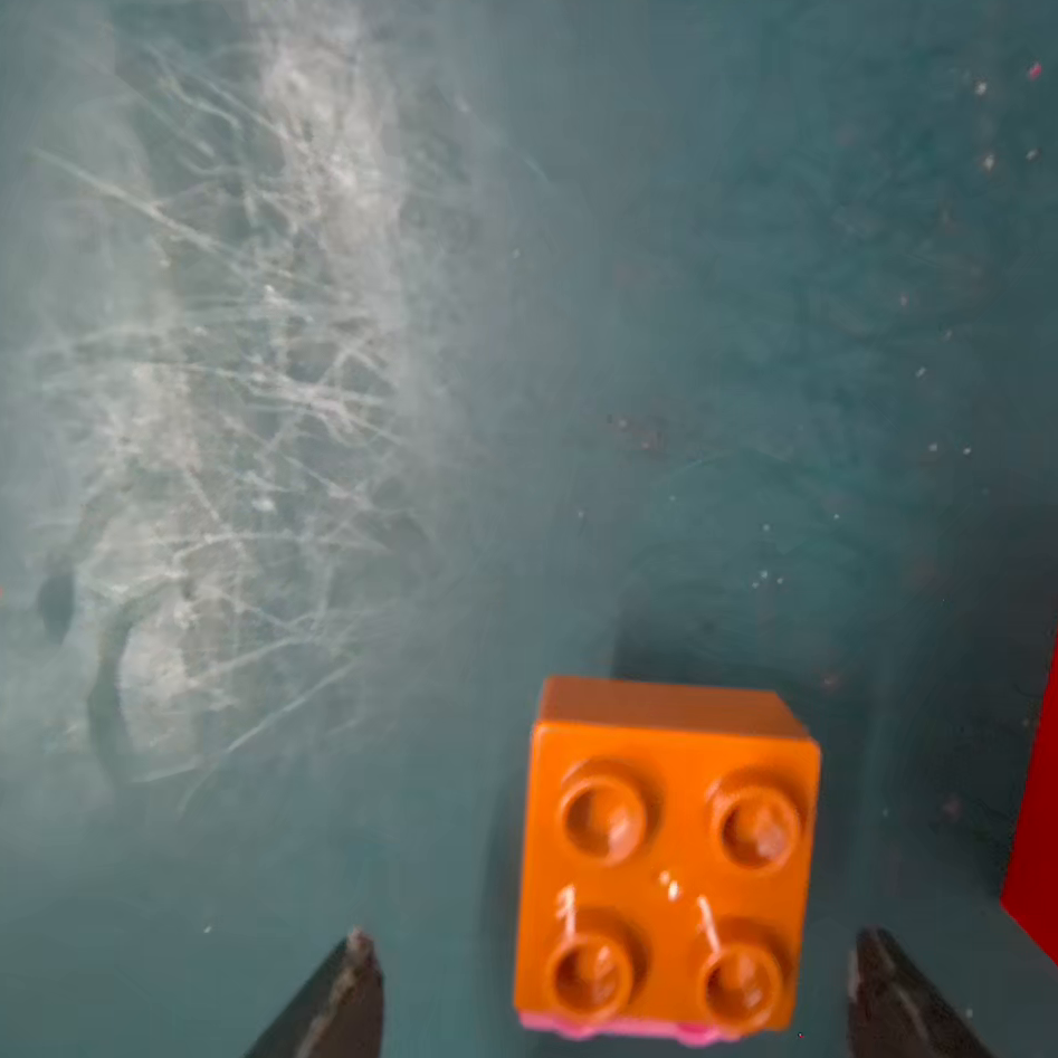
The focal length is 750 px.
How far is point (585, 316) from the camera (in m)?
0.116
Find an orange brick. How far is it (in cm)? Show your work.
Location: (672, 787)
Edges: (524, 853), (807, 875)
Size in the image = √((807 - 524)² + (875 - 853)²) = 284 px
Actual size ≈ 3.1 cm
Distance = focal length × actual size / size in the image = 750 × 3.1 / 284 = 8.2 cm
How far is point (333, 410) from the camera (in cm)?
11.6
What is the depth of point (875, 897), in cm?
12.6
